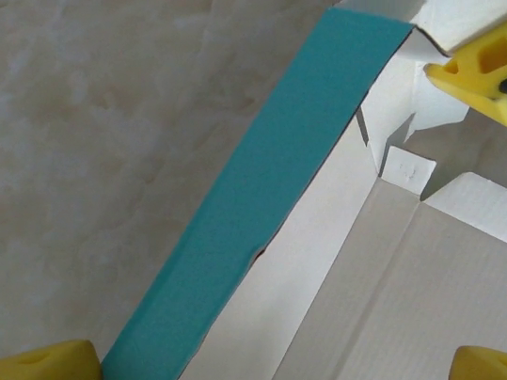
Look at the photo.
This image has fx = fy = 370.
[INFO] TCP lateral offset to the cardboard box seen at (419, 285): 81 millimetres to the right.
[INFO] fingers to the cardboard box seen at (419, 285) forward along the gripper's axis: 100 millimetres.
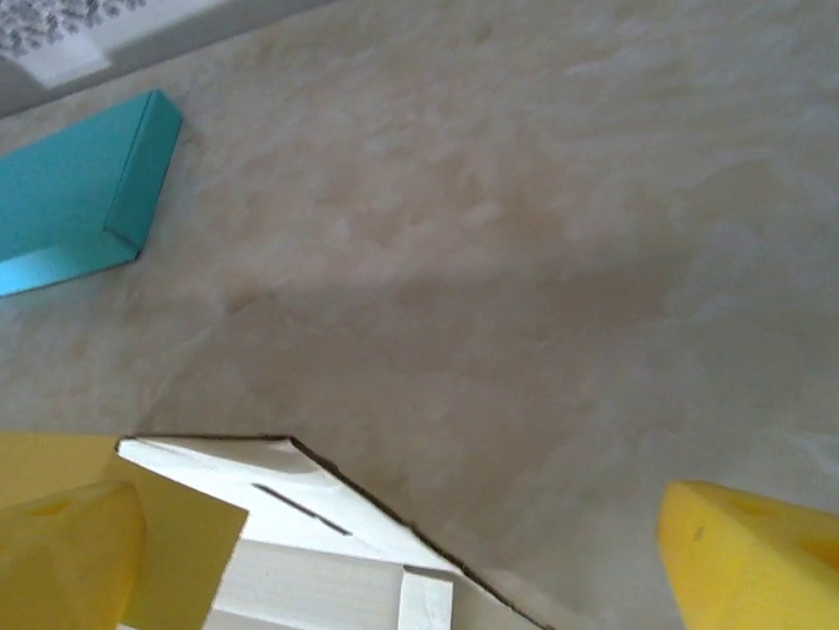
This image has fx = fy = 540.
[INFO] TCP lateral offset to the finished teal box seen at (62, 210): 238 millimetres to the left.
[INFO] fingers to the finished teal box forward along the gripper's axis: 306 millimetres.
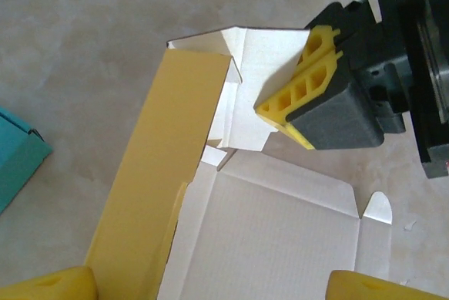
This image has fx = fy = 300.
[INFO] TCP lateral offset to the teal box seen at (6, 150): 133 millimetres to the left.
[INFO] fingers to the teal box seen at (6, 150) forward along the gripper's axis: 111 millimetres.
